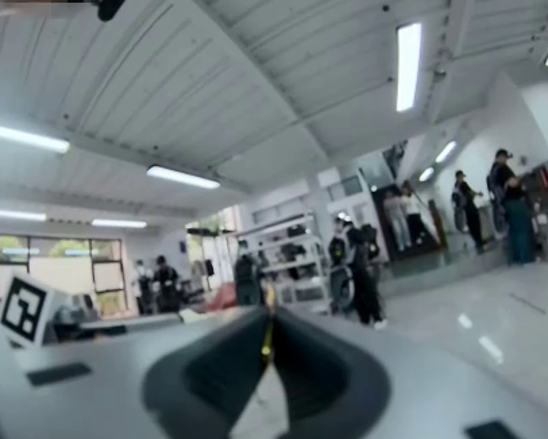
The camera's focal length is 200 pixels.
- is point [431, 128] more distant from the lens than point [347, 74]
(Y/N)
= Y
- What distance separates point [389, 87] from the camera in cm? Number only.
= 207
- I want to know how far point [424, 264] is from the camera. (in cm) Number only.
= 357
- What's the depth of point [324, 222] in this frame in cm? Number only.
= 387
